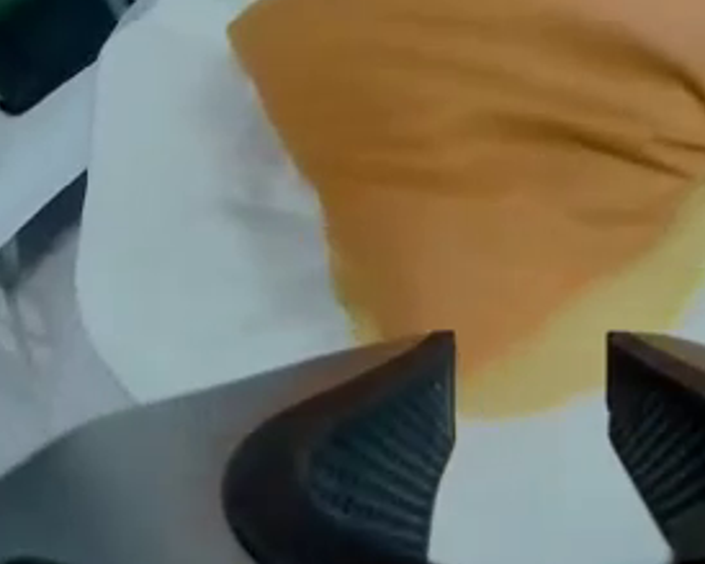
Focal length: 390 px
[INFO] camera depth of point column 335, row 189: 0.323 meters
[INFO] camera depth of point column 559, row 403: 0.289 meters
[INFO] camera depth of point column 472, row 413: 0.319 meters
